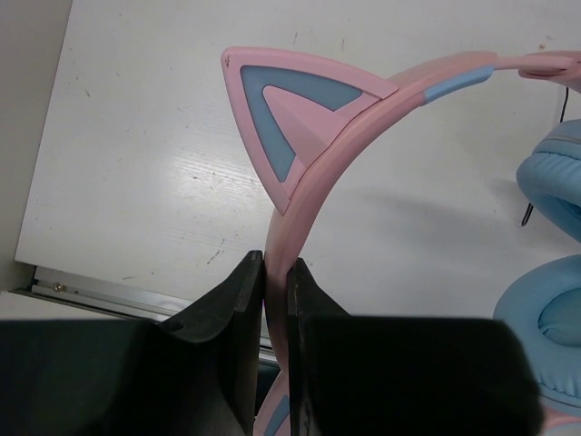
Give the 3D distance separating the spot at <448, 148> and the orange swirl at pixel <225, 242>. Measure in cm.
I don't see the orange swirl anywhere in the frame.
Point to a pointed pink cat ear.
<290, 118>
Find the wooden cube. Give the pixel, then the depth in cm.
This image doesn't seem to have a wooden cube in it.
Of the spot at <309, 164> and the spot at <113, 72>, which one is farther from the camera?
Farther: the spot at <113, 72>
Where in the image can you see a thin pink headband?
<312, 192>
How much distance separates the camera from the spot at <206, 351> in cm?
It's 5.0 cm away.
